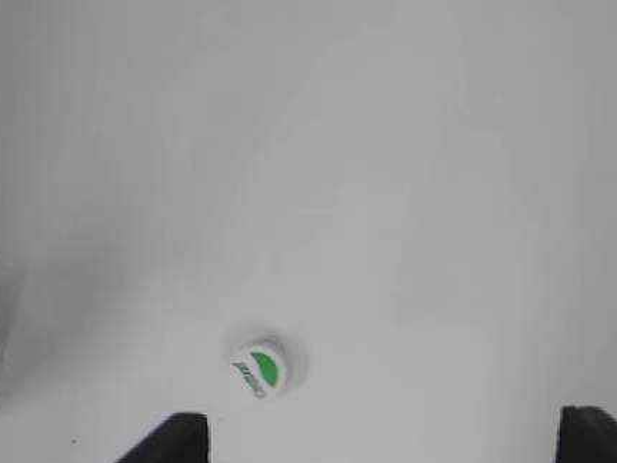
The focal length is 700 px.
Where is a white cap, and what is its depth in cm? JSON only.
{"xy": [262, 363], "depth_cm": 36.1}
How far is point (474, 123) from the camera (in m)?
0.35
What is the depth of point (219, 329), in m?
0.36
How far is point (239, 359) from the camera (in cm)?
36.2
